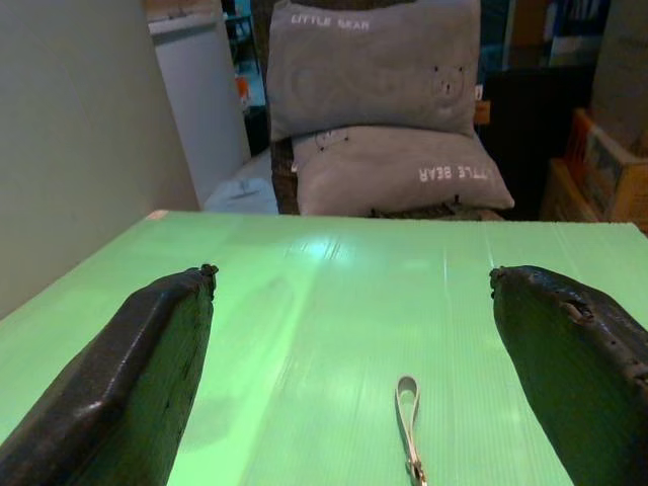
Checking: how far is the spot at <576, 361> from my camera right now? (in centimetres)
7.1 centimetres
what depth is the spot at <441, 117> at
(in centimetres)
79.5 centimetres
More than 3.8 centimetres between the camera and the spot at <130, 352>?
yep
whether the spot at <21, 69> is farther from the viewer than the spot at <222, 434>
yep
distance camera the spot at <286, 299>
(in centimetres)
39.4 centimetres
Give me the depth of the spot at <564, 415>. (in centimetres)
7.6 centimetres
